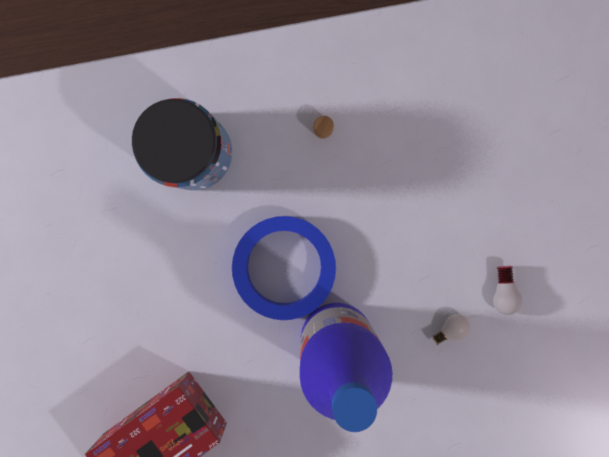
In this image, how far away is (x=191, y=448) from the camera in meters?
0.77

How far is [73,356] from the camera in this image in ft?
2.75

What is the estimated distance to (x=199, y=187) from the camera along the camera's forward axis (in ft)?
2.59

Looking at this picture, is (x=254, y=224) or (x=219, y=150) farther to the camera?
(x=254, y=224)

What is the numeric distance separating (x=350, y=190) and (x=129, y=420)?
321 millimetres

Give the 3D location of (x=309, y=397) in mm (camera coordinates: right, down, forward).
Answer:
(4, 136, 642)

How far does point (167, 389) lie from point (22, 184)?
0.26 m

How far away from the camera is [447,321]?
81.9cm

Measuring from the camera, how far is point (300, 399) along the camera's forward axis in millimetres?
839

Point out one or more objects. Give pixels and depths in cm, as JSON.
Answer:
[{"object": "bulb", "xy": [453, 329], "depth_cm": 81.2}, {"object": "jar", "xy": [181, 145], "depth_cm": 69.9}]

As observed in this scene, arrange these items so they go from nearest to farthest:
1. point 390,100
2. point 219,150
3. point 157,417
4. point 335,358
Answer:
point 335,358 < point 219,150 < point 157,417 < point 390,100

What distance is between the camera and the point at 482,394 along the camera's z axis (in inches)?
33.01

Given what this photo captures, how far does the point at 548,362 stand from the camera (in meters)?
0.84

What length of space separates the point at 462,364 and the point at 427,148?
0.750ft

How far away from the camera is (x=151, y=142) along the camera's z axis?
699 millimetres

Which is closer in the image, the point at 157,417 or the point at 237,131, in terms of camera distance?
the point at 157,417

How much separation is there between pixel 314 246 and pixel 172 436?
232 mm

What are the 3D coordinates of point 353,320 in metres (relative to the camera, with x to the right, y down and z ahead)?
(0.044, 0.082, 0.710)
